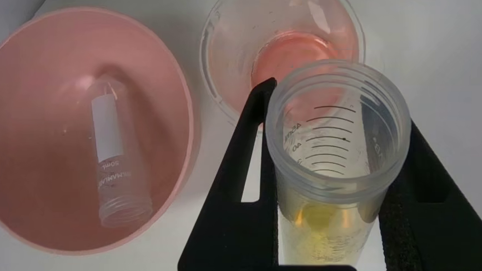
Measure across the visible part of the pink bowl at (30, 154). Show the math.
Physical span ≈ 14.6 cm
Opposite edges: (1, 45), (157, 217)
Apparent span = √((157 - 1)² + (217 - 45)²) = 232 px
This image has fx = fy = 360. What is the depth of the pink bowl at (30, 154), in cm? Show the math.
Distance from the camera = focal length × physical span / apparent span = 360 × 14.6 / 232 = 22.7 cm
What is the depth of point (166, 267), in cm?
28.7
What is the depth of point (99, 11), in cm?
21.6
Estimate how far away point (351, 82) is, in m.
0.10
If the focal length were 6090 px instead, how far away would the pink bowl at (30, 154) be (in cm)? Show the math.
Distance from the camera = focal length × physical span / apparent span = 6090 × 14.6 / 232 = 383.2 cm
